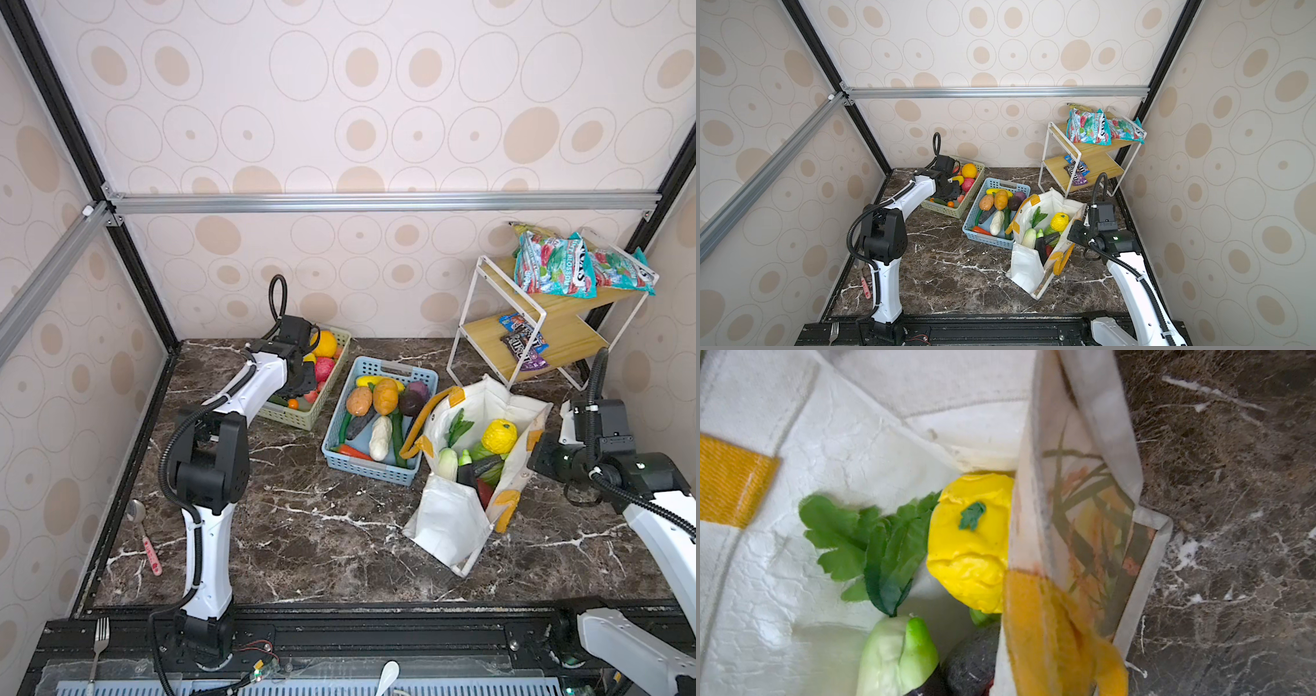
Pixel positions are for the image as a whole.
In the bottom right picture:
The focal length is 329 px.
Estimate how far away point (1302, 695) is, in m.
0.23
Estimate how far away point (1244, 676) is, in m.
0.24
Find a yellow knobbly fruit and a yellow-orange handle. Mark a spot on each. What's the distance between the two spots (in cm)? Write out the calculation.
Yellow knobbly fruit: pixel (969, 540), depth ~ 14.3 cm
Yellow-orange handle: pixel (1053, 656), depth ~ 8.7 cm
Difference across the image ~ 4.8 cm
Depth difference = 14.3 - 8.7 = 5.6 cm
Distance = sqrt(difference across the image**2 + depth difference**2) = sqrt(4.8**2 + 5.6**2) = 7.4 cm
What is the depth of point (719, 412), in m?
0.13
